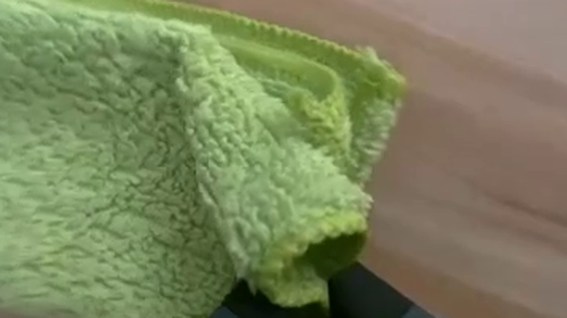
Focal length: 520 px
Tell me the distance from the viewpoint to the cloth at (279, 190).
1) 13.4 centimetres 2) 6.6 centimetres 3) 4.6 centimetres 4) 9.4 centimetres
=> 4)
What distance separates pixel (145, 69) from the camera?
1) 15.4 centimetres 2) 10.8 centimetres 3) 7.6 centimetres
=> 2)
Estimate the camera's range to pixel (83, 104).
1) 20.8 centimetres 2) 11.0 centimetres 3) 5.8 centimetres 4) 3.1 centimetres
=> 2)
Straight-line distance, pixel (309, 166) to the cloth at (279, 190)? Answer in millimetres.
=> 8 millimetres
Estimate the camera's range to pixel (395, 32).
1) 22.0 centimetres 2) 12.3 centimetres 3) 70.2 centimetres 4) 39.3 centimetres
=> 2)
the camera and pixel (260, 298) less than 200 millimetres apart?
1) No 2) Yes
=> 2)
